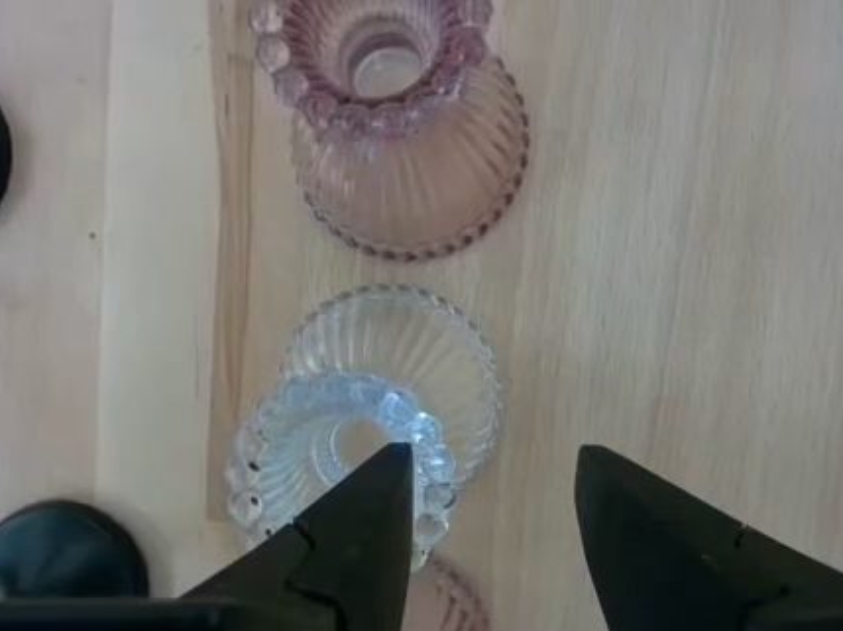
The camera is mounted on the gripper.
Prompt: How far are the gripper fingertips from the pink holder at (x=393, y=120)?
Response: Approximately 2.4 inches

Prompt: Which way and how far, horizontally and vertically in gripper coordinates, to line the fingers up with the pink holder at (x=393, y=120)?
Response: Left by 0.7 inches and up by 2.2 inches

